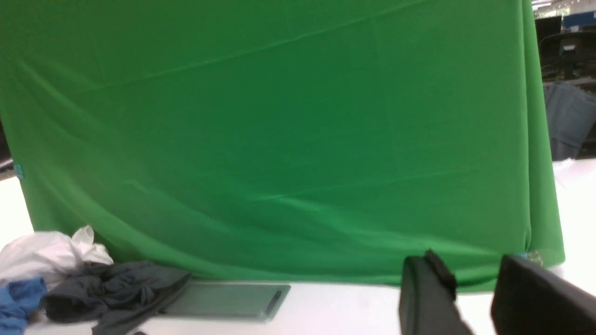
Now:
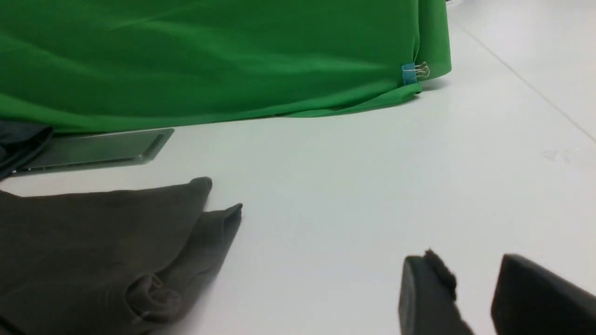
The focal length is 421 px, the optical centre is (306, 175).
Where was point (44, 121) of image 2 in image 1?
[185, 266]
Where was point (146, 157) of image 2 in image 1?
[267, 316]
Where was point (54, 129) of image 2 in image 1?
[191, 274]
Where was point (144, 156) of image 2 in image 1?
[265, 314]
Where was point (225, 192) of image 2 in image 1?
out of view
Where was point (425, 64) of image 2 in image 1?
[538, 254]
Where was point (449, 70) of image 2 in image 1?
[562, 260]
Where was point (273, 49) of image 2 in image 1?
[387, 227]
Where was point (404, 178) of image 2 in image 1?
out of view
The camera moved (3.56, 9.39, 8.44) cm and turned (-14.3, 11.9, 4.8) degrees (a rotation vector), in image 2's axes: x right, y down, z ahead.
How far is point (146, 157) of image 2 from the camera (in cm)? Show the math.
Same point in image 1: (267, 316)
Lens distortion: small
Without the rotation = (267, 316) rotated by (14.3, -11.9, -4.8) degrees = (188, 215)
Parallax in y = 215 - 157 = 58 px
Pixels from centre = 215 - 175 = 40 px
Depth = (focal length * move down - pixels from centre * move ahead) / parallax = (421 * 9.39 - 40 * 8.44) / 58 = (3953.19 - 337.6) / 58 = 3615.59 / 58 = 62.3 cm
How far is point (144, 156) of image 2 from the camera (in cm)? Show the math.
Same point in image 1: (265, 314)
Lens distortion: small
Without the rotation = (265, 314) rotated by (14.3, -11.9, -4.8) degrees = (185, 214)
Parallax in y = 214 - 156 = 58 px
Pixels from centre = 214 - 175 = 39 px
Depth = (focal length * move down - pixels from centre * move ahead) / parallax = (421 * 9.39 - 39 * 8.44) / 58 = (3953.19 - 329.16) / 58 = 3624.03 / 58 = 62.5 cm
